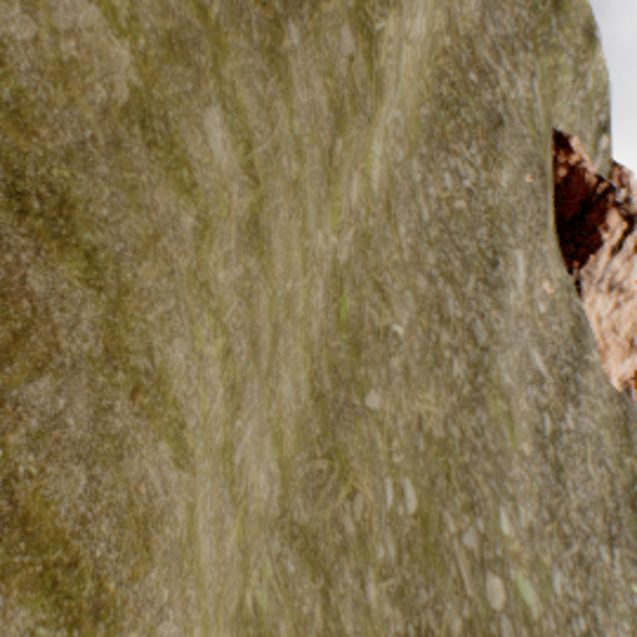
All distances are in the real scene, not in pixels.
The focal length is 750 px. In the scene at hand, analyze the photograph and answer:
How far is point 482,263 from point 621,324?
76.9 feet

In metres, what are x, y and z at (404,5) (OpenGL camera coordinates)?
(2.89, 11.16, -27.59)

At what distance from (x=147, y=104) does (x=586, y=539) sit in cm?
3182

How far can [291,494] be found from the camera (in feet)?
60.6

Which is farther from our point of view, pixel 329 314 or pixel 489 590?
pixel 489 590

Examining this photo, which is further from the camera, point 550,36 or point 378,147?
point 550,36

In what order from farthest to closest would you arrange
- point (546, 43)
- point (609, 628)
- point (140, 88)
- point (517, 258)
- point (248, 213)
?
point (546, 43)
point (517, 258)
point (609, 628)
point (248, 213)
point (140, 88)

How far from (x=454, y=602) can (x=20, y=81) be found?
2113 centimetres

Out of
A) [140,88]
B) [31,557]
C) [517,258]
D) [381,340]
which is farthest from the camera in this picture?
[517,258]

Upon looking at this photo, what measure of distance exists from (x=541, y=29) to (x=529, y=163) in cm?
1687

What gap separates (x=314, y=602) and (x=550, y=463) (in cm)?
2194

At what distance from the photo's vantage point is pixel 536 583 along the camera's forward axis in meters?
31.0

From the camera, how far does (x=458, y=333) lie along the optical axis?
31.9 meters

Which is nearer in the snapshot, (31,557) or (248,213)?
(31,557)

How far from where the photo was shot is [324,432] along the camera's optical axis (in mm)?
20890

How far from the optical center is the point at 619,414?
49909 mm

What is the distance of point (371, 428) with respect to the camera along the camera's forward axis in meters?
23.7

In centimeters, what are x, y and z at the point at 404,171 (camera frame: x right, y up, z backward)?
(316, 578, -3030)

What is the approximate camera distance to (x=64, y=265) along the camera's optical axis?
10319 millimetres

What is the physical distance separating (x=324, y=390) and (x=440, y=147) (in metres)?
17.9

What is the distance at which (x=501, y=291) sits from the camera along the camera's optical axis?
1440 inches

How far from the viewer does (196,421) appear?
40.2 ft

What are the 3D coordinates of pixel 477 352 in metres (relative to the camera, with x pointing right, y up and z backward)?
(6.36, -1.39, -32.88)
